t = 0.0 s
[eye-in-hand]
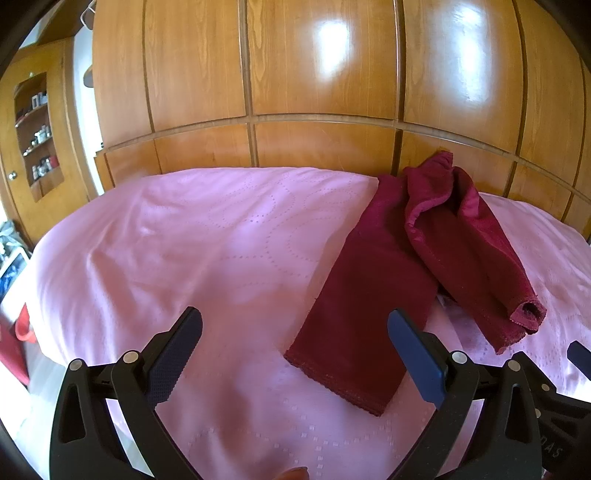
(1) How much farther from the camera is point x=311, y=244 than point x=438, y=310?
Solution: roughly 110 millimetres
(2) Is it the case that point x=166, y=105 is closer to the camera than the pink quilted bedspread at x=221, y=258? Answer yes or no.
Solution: no
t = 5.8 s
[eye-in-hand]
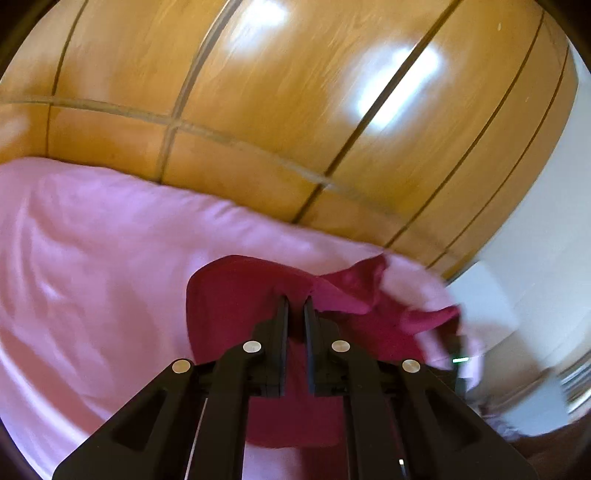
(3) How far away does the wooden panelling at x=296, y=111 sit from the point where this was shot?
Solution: roughly 436 millimetres
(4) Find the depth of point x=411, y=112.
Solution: roughly 460 millimetres
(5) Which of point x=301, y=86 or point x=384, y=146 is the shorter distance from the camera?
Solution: point x=301, y=86
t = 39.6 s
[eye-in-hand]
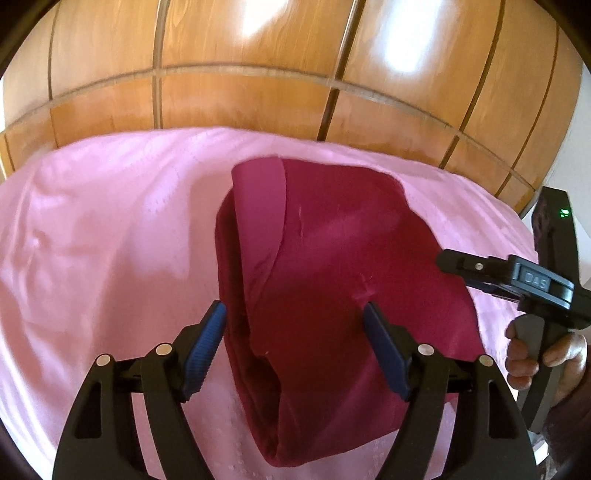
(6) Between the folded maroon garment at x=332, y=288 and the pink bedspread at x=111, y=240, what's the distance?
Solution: roughly 213 millimetres
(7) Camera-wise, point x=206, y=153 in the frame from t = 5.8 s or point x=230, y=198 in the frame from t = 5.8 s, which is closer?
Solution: point x=206, y=153 in the frame from t = 5.8 s
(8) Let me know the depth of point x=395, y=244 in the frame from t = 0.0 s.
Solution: roughly 253 millimetres
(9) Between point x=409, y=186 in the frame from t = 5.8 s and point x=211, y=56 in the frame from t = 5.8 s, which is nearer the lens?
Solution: point x=211, y=56 in the frame from t = 5.8 s
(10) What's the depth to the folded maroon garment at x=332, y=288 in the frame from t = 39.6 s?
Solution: roughly 141 millimetres
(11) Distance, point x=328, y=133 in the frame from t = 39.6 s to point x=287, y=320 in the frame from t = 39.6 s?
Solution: roughly 493 millimetres
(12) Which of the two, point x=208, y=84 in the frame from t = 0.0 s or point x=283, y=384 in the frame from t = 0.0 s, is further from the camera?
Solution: point x=208, y=84 in the frame from t = 0.0 s
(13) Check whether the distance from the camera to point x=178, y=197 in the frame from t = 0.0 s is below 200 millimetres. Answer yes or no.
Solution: no
